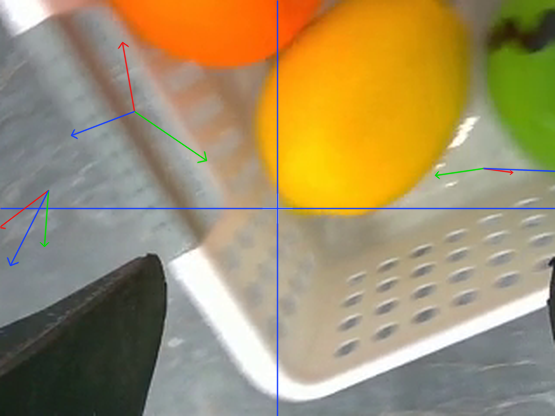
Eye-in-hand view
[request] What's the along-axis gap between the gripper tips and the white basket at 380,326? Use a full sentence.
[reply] Projected onto the approach axis, the distance from the fingertips to the white basket at 380,326 comes to 2.9 centimeters.
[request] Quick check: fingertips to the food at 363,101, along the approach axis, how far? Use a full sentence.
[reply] Along the tool axis, the food at 363,101 sits beyond the tool tip by 7.5 centimeters.
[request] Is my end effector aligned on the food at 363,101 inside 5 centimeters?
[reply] Yes
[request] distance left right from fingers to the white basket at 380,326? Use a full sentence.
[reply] The sideways correction needed to align the end effector with the white basket at 380,326 is 0.8 centimeters right.
